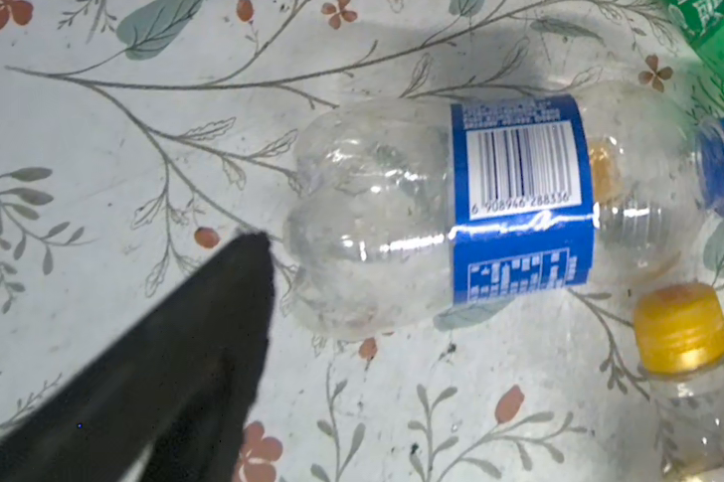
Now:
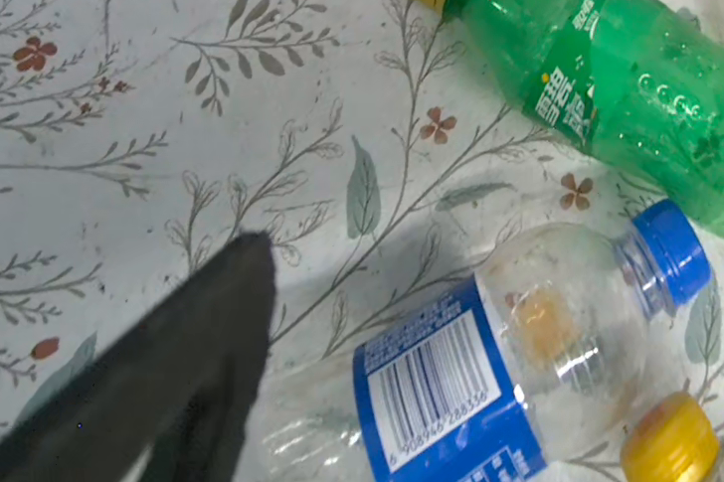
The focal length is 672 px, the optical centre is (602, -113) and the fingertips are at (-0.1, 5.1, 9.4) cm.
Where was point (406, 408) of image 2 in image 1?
[497, 174]
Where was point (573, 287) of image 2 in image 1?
[626, 152]
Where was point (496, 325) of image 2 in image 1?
[590, 145]
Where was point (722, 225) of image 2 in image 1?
out of view
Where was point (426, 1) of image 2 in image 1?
out of view
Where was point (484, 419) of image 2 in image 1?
[560, 217]
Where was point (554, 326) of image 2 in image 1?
[606, 175]
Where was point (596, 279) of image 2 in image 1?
[653, 155]
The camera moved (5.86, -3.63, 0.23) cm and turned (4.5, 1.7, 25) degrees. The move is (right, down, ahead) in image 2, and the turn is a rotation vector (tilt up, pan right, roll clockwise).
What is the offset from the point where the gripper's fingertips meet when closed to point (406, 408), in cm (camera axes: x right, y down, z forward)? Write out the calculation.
Match in image 1: (497, 174)
Lens distortion: small
Without the rotation = (497, 174) rotated by (-4.5, -1.7, -25) degrees = (621, 261)
Disparity in x = 621 - 406 = 215 px
Pixels from centre = 621 - 602 = 19 px
Depth = (focal length × move right - pixels from centre × move ahead) / disparity = (672 × 5.86 - 19 × 0.23) / 215 = (3937.92 - 4.37) / 215 = 3933.55 / 215 = 18.3 cm
Right of the camera ≈ -5.3 cm
Down from the camera ≈ 13.3 cm
Offset = (right, down, depth) - fingertips = (-5.3, 13.3, 18.3) - (-0.1, 5.1, 9.4) = (-5.2, 8.2, 8.9) cm
Is that point where the fingertips would close? no
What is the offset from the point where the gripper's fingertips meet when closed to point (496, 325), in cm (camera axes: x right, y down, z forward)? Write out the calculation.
Match in image 1: (590, 145)
Lens distortion: small
Without the rotation = (590, 145) rotated by (-4.5, -1.7, -25) degrees = (695, 190)
Disparity in x = 695 - 496 = 199 px
Pixels from centre = 695 - 602 = 93 px
Depth = (focal length × move right - pixels from centre × move ahead) / disparity = (672 × 5.86 - 93 × 0.23) / 199 = (3937.92 - 21.39) / 199 = 3916.53 / 199 = 19.7 cm
Right of the camera ≈ -3.1 cm
Down from the camera ≈ 12.0 cm
Offset = (right, down, depth) - fingertips = (-3.1, 12.0, 19.7) - (-0.1, 5.1, 9.4) = (-3.0, 6.9, 10.3) cm
Is that point where the fingertips would close? no
